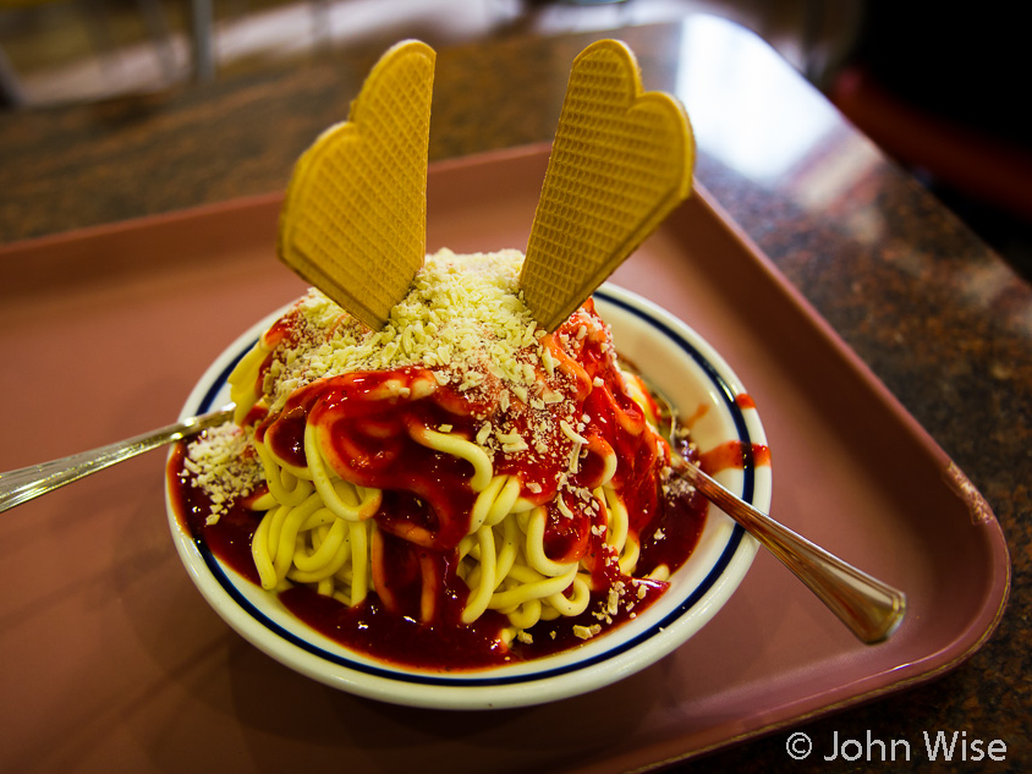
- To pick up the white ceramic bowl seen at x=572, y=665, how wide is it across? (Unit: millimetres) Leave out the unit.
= 156
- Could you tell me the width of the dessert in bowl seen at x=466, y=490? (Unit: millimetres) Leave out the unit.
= 178
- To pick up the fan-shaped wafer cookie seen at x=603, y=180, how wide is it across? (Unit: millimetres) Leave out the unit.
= 37
